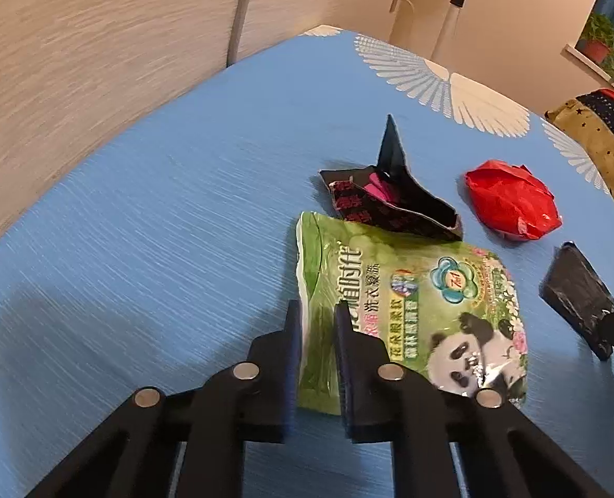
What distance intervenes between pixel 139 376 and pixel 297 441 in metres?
0.06

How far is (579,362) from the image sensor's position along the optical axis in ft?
0.45

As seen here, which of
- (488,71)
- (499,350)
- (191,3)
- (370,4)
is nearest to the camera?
(499,350)

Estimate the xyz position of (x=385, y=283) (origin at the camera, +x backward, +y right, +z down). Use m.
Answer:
(-0.139, 0.035, 0.015)

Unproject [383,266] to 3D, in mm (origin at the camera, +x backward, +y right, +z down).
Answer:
(-144, 35, 8)

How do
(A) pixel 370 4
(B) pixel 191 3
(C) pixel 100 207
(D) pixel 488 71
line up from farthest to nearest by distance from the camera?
(D) pixel 488 71 > (A) pixel 370 4 > (B) pixel 191 3 > (C) pixel 100 207

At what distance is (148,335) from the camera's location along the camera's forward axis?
113 mm

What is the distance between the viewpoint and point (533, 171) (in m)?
0.26

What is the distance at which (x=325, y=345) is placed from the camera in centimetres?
11.9

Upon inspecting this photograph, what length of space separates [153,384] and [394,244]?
12.4 centimetres

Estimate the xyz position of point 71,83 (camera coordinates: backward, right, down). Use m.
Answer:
(-0.117, -0.125, -0.084)

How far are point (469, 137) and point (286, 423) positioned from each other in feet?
0.99

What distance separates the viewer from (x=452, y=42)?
1.06 m

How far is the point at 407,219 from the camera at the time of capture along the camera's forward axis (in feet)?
0.50

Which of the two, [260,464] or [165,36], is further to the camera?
[165,36]

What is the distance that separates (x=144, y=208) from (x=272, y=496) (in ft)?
0.46

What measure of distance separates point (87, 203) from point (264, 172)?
4.00 inches

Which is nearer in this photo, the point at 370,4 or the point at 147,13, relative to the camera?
the point at 147,13

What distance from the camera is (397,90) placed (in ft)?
0.98

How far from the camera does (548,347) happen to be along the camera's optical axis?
14.2 cm

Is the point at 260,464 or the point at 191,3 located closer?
the point at 260,464

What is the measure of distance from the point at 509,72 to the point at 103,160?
59.84 inches

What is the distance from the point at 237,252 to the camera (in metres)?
0.14
